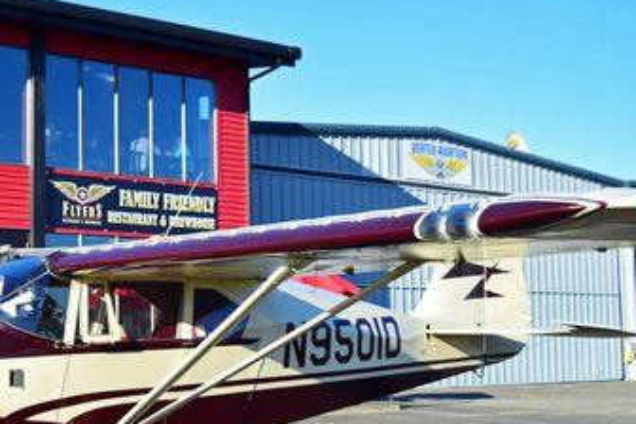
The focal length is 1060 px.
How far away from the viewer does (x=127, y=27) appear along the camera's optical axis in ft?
70.7

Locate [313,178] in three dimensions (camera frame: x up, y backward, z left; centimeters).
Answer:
(86, -2773, 13)

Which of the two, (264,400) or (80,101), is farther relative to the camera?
(80,101)

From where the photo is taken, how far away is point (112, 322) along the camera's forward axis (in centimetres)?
814

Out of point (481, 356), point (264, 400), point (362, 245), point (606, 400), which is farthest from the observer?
point (606, 400)

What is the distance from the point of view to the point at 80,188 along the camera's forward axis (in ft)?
70.3

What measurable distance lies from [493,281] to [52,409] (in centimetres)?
523

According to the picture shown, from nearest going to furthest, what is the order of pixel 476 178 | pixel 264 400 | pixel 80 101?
pixel 264 400
pixel 80 101
pixel 476 178

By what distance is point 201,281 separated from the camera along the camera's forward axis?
867cm

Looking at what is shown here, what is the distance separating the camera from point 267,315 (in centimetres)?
906

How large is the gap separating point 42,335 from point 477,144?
25882mm

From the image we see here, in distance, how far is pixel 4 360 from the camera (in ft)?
24.4

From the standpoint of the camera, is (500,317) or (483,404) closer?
(500,317)

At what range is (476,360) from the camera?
35.8 ft

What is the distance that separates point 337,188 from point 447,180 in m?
4.37

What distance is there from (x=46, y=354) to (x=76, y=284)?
1.96 feet

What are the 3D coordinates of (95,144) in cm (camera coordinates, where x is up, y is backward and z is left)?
(141, -2183, 464)

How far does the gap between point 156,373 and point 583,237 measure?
11.1 ft

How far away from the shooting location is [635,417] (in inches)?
815

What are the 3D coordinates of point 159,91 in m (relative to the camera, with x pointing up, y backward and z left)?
(2.62, -22.87, 3.43)

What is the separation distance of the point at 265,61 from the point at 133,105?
138 inches

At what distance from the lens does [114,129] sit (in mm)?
22106

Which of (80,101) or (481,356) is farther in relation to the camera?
(80,101)
